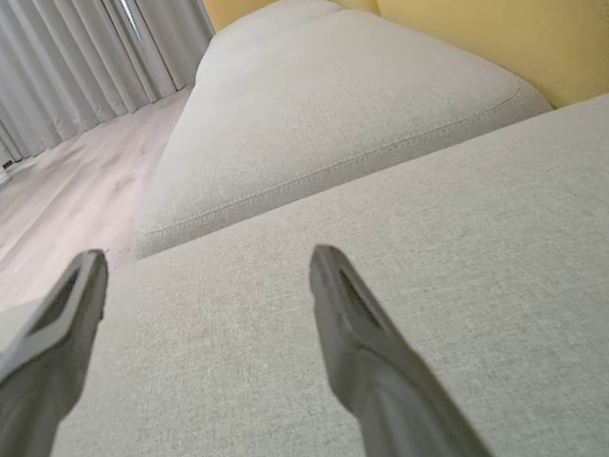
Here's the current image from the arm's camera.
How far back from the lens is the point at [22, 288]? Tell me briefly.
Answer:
Estimated at 150 centimeters.
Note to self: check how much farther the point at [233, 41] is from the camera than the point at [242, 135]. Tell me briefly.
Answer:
Roughly 117 centimeters.
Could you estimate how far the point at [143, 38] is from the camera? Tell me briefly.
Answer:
Approximately 343 centimeters.
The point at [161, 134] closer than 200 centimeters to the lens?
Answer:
No
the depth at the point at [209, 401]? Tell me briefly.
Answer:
Estimated at 27 centimeters.
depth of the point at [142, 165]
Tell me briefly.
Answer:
Looks like 219 centimeters.
